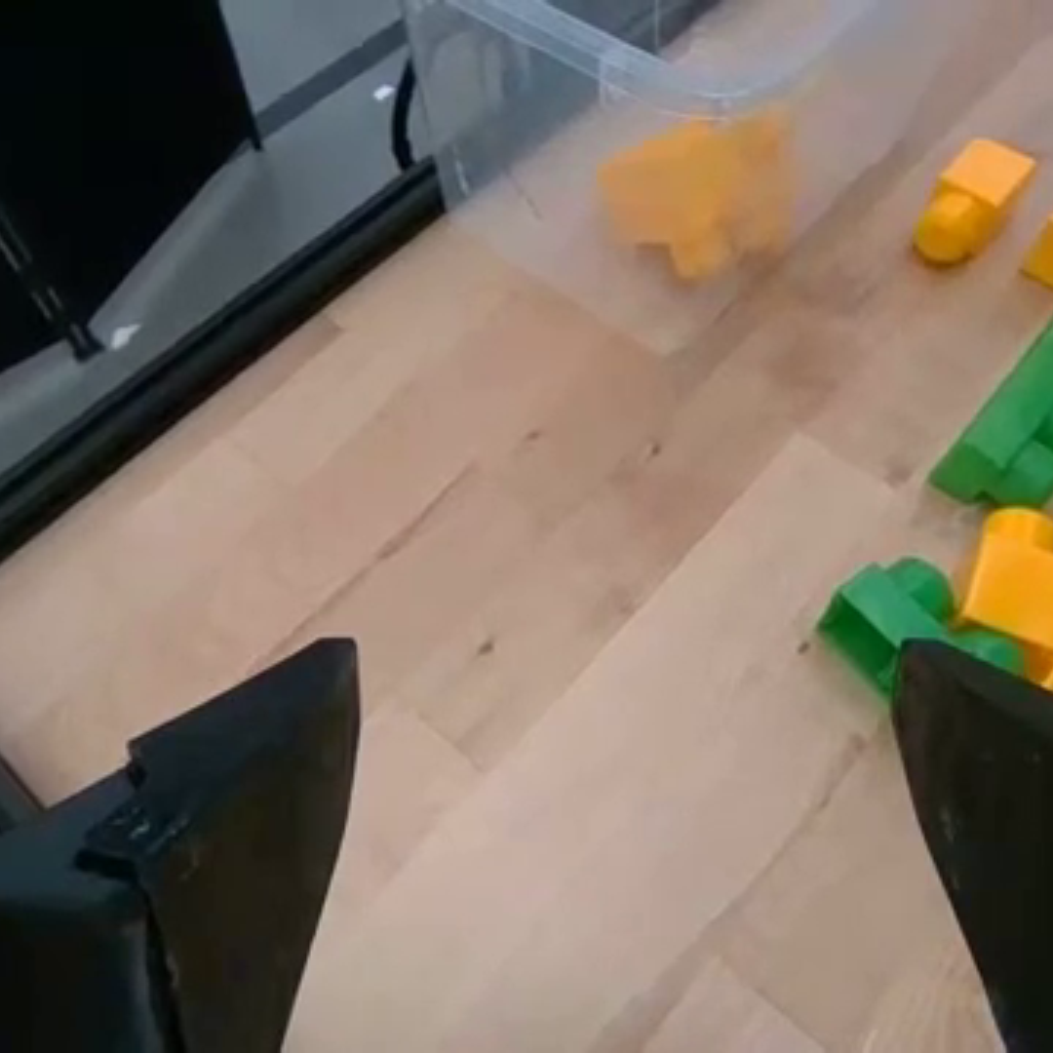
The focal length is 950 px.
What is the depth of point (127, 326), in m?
1.62
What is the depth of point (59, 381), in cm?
156.3
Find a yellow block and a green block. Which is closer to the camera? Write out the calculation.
Yellow block: at (987, 174), depth ≈ 42.6 cm
Green block: at (1033, 428), depth ≈ 35.8 cm
Compare the depths: 35.8 < 42.6
Answer: green block
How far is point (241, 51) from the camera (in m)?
1.97
